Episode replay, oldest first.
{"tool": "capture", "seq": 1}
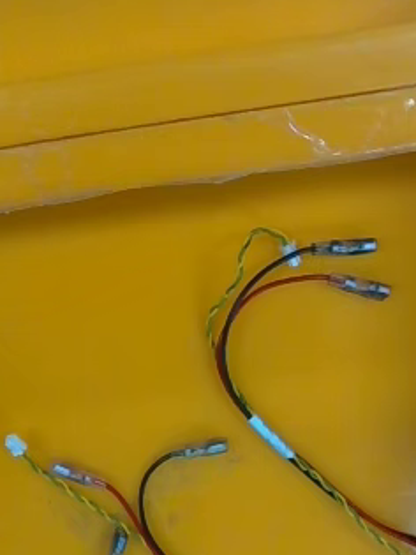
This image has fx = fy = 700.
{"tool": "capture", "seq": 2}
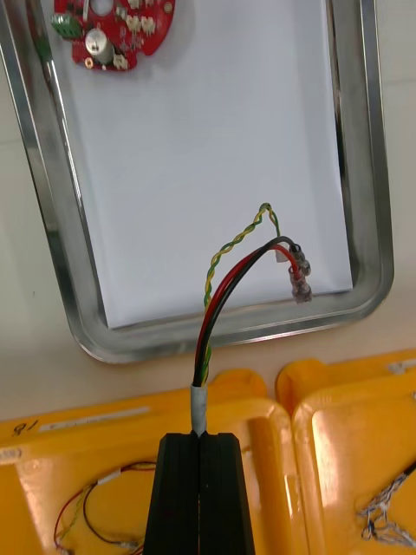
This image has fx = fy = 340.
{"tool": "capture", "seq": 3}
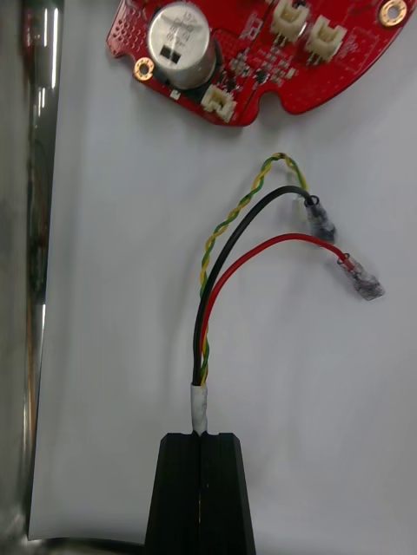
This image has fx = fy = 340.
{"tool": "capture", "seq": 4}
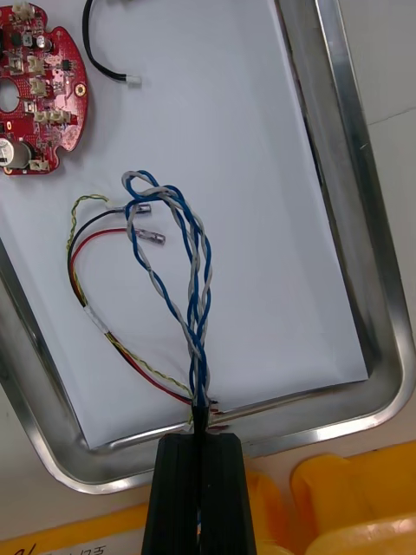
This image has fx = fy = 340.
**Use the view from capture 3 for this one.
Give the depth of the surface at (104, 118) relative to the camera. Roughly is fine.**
4 in.

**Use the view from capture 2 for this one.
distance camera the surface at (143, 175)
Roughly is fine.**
11 in.

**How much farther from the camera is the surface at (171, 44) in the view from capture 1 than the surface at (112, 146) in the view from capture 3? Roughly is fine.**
5 in.

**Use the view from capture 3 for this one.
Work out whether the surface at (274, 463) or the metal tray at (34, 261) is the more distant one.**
The surface at (274, 463).

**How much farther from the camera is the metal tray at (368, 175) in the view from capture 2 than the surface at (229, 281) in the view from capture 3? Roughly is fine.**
5 in.

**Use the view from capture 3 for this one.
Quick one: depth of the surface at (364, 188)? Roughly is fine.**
5 in.

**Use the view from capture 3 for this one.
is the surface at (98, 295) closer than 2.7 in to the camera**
No.

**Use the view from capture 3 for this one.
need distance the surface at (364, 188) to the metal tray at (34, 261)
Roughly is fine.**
5 in.

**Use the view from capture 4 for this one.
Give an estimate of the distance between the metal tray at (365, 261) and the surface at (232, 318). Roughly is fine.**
4 in.

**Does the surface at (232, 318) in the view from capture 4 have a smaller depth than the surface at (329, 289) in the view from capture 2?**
Yes.

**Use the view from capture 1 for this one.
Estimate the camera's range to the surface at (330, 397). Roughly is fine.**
11 in.

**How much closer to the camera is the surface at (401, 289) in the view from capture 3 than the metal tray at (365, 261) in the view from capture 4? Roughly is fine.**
3 in.

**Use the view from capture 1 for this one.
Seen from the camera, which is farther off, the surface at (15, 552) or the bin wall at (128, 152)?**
The surface at (15, 552).

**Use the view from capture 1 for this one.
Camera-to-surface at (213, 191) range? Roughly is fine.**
10 in.

